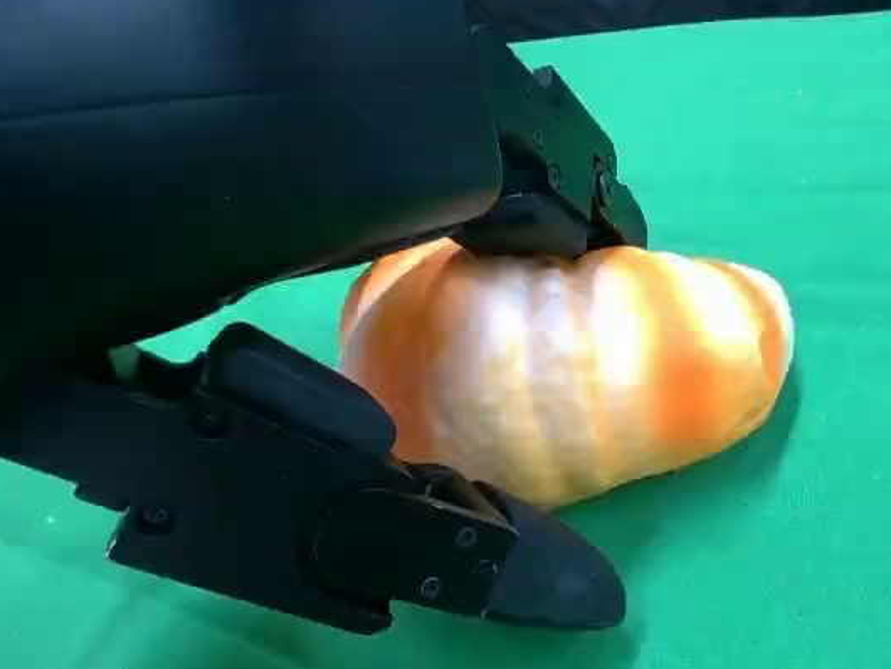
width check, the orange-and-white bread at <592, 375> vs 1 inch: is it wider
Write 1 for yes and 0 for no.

1

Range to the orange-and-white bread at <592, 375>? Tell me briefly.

4.8 inches.

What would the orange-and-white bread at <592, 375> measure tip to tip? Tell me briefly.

My estimate is 3.5 inches.

